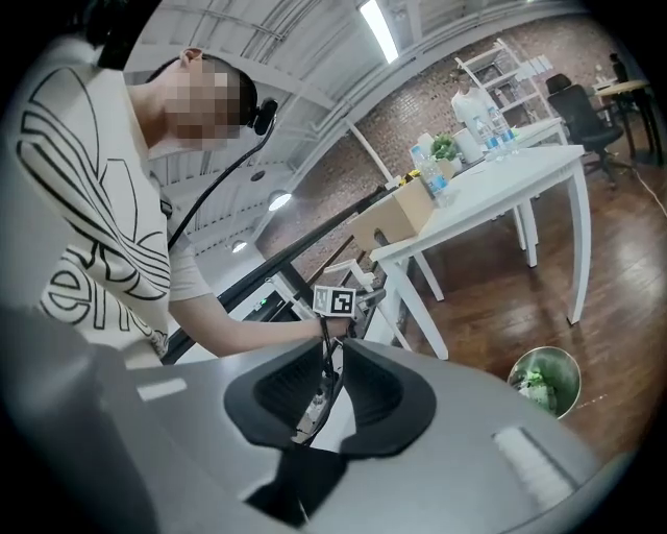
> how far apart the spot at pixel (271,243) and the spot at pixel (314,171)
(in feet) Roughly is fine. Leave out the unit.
9
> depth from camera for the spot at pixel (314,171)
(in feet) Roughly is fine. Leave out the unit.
10
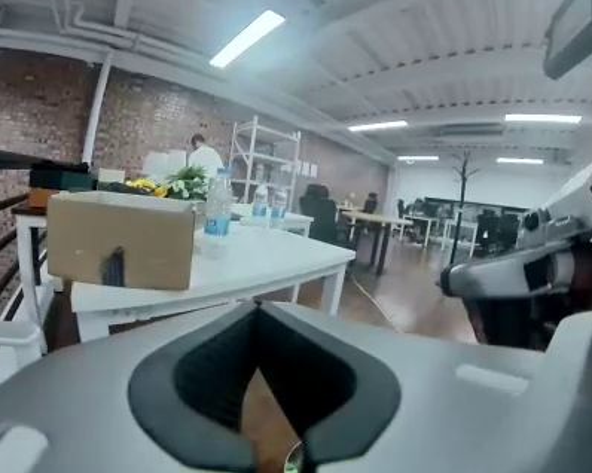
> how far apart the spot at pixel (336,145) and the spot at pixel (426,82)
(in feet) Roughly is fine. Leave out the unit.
8
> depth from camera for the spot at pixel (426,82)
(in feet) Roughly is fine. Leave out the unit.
8
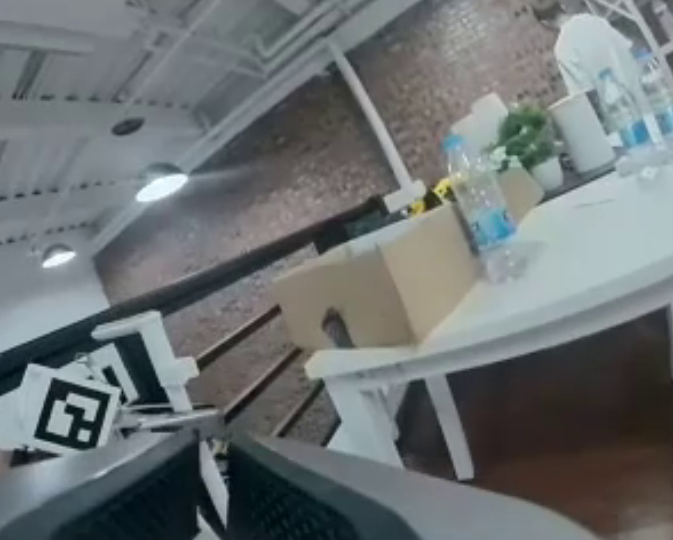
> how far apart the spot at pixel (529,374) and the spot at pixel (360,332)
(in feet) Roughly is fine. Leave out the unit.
4
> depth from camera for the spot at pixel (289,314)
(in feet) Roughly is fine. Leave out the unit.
2
